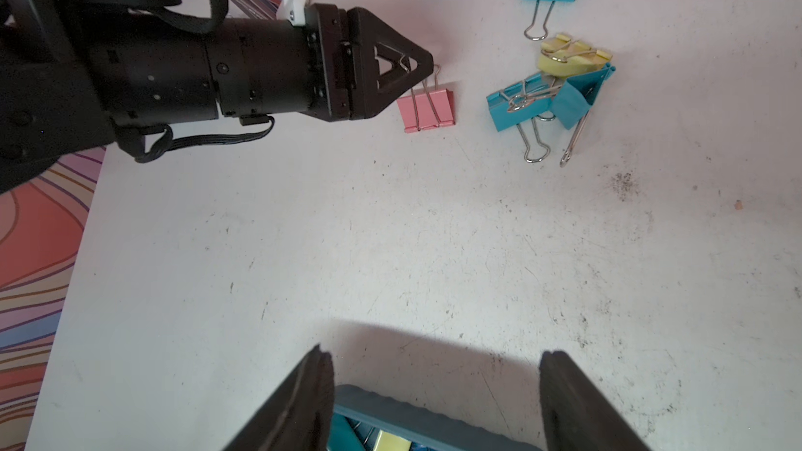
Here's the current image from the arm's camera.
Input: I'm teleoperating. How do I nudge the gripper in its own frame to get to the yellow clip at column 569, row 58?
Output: right by 4.1 inches, then up by 2.1 inches, then forward by 8.9 inches
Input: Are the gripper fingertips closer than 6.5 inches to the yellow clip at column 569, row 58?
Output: no
